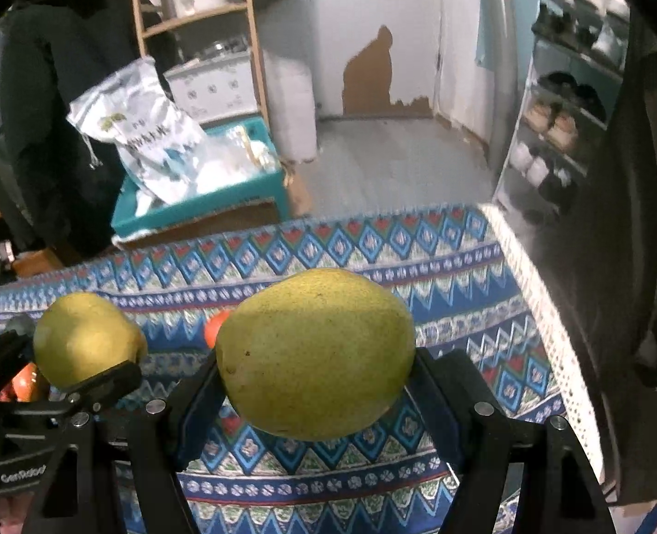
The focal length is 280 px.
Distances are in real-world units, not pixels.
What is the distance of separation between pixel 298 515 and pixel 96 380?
0.182 meters

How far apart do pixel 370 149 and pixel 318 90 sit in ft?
1.601

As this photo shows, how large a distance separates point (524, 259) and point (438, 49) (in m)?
1.578

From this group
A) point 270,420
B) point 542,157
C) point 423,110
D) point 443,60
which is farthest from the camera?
point 423,110

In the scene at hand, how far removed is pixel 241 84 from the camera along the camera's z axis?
0.565 m

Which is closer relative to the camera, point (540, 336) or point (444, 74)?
point (540, 336)

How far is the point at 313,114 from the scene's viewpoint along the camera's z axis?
1.000m

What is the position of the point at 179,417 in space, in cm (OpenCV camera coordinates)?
(-4.3, 4.3, 6.5)

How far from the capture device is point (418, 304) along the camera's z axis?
0.962ft

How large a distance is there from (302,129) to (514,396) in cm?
110.6

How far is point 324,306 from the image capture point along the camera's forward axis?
0.294 ft

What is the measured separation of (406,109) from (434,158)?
541mm

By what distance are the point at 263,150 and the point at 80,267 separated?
36.9cm

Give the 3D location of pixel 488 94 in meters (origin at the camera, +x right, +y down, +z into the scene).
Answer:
(0.827, -0.895, 1.097)

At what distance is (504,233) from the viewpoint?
317 millimetres

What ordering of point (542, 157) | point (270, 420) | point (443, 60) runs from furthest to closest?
point (443, 60) → point (542, 157) → point (270, 420)

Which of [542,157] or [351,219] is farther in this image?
[542,157]

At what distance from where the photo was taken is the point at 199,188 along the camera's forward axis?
1.584 feet

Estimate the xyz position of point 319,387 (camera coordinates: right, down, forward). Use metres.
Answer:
(-0.002, 0.037, 0.081)

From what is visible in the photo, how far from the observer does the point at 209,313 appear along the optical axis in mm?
288

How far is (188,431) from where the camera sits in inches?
2.55

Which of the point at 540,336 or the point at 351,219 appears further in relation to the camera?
the point at 351,219

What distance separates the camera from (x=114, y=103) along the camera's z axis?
37.3cm
